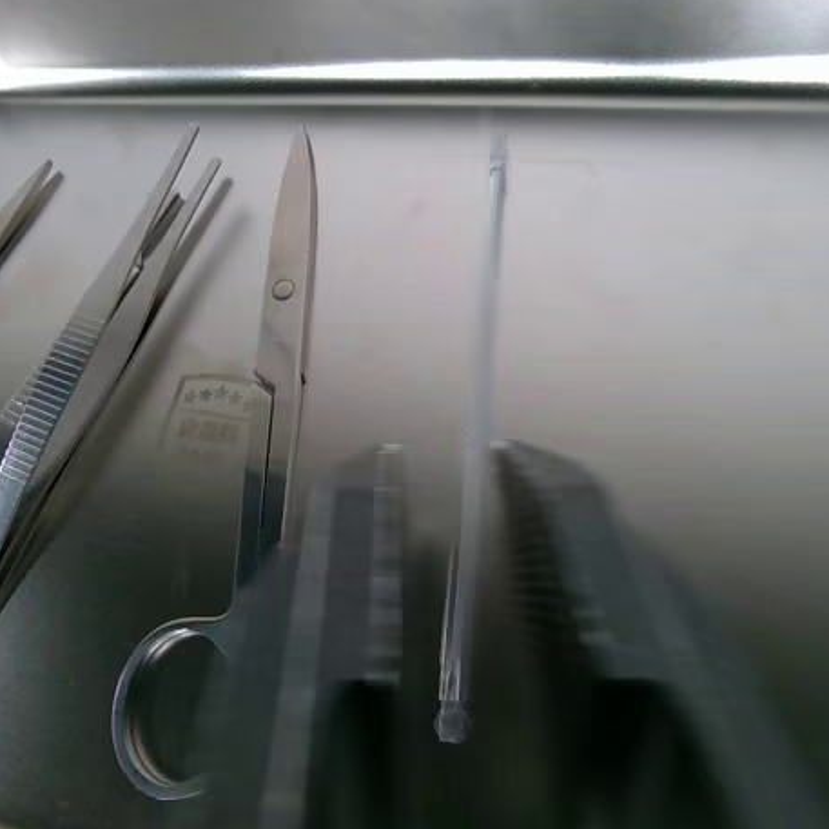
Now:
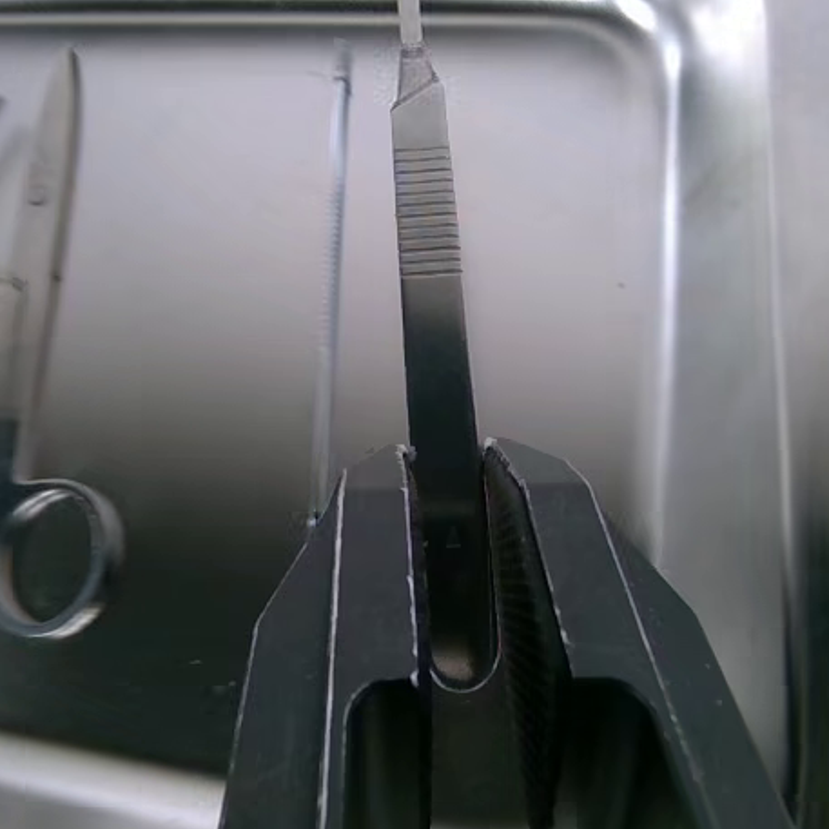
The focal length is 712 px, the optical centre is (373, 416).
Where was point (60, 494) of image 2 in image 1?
hidden
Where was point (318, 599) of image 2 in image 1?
on the gripper
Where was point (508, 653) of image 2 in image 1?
on the gripper
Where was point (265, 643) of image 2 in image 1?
on the gripper
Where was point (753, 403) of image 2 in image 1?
out of view
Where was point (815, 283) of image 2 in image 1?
out of view
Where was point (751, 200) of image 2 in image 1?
out of view
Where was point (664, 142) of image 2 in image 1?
out of view
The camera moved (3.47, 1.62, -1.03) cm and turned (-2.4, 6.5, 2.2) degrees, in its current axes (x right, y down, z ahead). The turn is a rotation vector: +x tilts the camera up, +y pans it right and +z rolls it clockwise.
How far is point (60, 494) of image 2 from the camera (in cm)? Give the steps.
Same point in image 1: hidden, so can't triangulate
Depth ≈ 12.2 cm
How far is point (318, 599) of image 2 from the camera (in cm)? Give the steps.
Same point in image 1: it moves with the camera, so can't triangulate
Depth ≈ 6.5 cm
